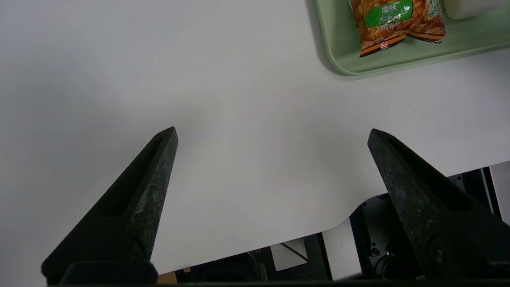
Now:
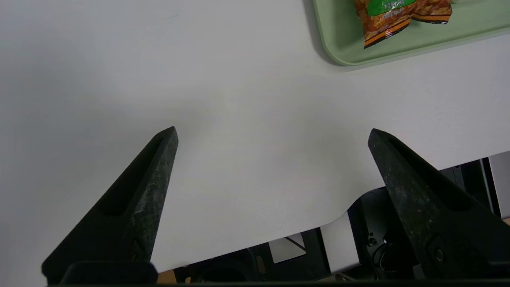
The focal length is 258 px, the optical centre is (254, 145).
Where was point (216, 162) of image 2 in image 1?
[221, 166]
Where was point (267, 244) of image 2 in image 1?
[269, 250]
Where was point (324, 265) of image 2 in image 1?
[326, 272]
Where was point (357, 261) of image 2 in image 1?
[359, 271]
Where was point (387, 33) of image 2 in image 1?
[382, 45]
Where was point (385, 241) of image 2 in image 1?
[387, 252]
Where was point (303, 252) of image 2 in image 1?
[305, 261]
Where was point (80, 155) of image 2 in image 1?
[89, 156]
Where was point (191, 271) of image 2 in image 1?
[193, 275]
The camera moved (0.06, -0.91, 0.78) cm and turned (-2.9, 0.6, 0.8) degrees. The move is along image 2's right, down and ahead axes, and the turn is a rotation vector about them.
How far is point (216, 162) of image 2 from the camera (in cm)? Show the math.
Match in image 1: (221, 166)
Lens distortion: small
Corrected for the turn = (221, 166) rotated by (2.9, -0.6, -0.8) degrees = (219, 153)
Shift in y = 153 - 162 = -9 px, too small to triangulate
Estimated depth ~ 27.5 cm
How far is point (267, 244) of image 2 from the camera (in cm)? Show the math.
Match in image 1: (269, 250)
Lens distortion: small
Corrected for the turn = (269, 250) rotated by (2.9, -0.6, -0.8) degrees = (267, 235)
Shift in y = 235 - 244 = -9 px, too small to triangulate
Estimated depth ~ 40.5 cm
